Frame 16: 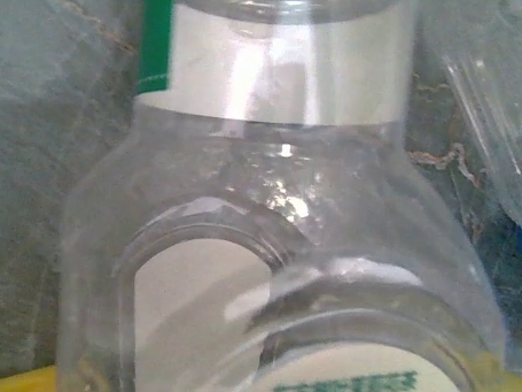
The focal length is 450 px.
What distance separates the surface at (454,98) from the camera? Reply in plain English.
In camera coordinates, the surface at (454,98) has a depth of 120 mm.
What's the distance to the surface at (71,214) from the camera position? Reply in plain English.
The distance between the lens and the surface at (71,214) is 88 mm.
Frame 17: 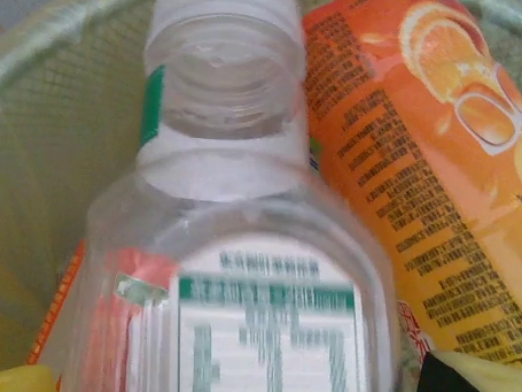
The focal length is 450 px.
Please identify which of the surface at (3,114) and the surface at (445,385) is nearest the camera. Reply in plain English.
Of the surface at (3,114) and the surface at (445,385), the shallower in depth is the surface at (445,385).
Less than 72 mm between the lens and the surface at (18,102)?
no
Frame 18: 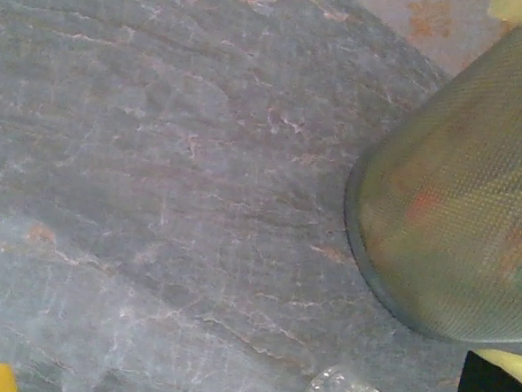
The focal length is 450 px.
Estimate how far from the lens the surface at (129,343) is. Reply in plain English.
From the viewpoint of this photo, the surface at (129,343) is 302 mm away.
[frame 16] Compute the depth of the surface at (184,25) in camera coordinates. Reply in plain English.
Along the camera's viewing axis, the surface at (184,25) is 90 mm out.
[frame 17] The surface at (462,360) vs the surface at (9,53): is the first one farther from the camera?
no
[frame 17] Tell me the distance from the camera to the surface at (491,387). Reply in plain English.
The z-distance from the camera to the surface at (491,387) is 75 mm.
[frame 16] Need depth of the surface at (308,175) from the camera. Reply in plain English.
The surface at (308,175) has a depth from the camera of 104 mm.
